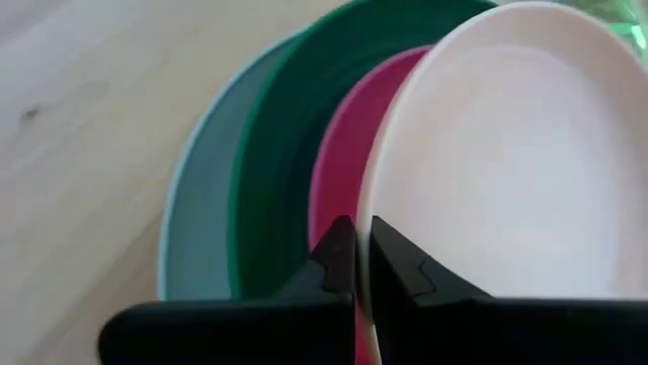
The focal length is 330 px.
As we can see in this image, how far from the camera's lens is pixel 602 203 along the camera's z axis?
0.514 ft

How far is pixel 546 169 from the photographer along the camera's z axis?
14.6 cm

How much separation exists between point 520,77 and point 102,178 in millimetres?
177

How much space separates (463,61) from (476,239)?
0.069m

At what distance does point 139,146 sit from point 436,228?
0.124 meters

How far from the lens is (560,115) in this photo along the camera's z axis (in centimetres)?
14.9

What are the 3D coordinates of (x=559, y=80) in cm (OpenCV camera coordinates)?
(10.5, -4.6, 14.7)

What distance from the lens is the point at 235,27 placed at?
0.168 meters

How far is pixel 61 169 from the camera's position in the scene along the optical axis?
126mm

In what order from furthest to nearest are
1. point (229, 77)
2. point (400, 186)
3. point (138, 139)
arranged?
point (229, 77) > point (138, 139) > point (400, 186)

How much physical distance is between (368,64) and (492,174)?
2.76 inches

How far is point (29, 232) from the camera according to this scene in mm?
118

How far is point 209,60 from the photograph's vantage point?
0.158 m

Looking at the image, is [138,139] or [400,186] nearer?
[400,186]

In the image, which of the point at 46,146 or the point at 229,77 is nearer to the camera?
the point at 46,146

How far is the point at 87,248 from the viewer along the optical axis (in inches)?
4.81

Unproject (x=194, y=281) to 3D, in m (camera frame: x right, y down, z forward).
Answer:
(-0.048, 0.036, 0.122)
